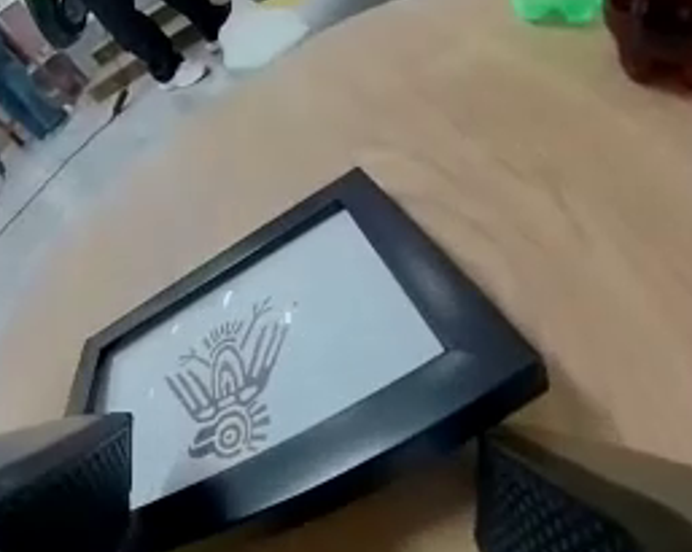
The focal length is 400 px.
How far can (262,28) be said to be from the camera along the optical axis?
108.4 centimetres

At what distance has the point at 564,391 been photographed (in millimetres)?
110

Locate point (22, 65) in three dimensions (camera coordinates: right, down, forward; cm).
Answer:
(-187.9, -120.7, 176.7)

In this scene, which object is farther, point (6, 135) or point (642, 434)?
point (6, 135)

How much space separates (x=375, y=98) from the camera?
0.691ft

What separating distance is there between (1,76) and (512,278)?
271.6cm

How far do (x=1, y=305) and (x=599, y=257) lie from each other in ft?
5.702

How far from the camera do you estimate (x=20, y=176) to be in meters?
1.886

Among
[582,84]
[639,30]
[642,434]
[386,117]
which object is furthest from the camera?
[386,117]

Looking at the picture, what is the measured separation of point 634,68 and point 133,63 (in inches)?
92.03

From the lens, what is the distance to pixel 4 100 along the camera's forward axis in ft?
5.752

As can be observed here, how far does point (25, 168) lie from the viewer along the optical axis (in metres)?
1.917

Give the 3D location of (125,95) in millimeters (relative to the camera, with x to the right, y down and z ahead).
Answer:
(-1103, -900, 1748)

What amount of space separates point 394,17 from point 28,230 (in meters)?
1.841

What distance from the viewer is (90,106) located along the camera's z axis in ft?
6.520

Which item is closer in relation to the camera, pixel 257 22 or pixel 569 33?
pixel 569 33

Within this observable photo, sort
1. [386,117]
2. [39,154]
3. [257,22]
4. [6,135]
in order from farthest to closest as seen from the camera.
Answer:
[6,135] > [39,154] > [257,22] > [386,117]

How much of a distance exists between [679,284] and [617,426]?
0.048 meters

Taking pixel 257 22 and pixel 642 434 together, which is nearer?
pixel 642 434

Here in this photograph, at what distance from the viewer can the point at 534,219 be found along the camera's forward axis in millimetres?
140

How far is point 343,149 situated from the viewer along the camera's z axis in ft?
0.654

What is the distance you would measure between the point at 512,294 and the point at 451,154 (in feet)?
0.235

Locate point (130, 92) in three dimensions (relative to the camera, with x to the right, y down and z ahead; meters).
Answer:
(-1.107, -0.940, 1.803)
